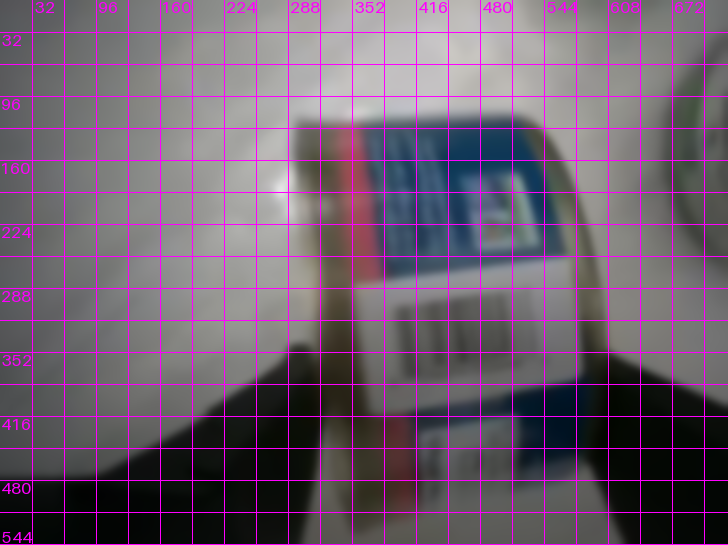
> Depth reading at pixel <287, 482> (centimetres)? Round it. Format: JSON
{"value_cm": 8}
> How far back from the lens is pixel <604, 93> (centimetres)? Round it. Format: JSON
{"value_cm": 15}
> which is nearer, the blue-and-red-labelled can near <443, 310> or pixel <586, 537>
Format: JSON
{"value": "blue-and-red-labelled can near <443, 310>"}
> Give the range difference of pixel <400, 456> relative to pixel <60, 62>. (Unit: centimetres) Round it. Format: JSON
{"value_cm": -8}
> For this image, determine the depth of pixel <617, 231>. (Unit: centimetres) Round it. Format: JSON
{"value_cm": 15}
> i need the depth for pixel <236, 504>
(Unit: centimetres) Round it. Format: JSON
{"value_cm": 6}
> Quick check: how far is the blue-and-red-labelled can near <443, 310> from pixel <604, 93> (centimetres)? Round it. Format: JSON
{"value_cm": 11}
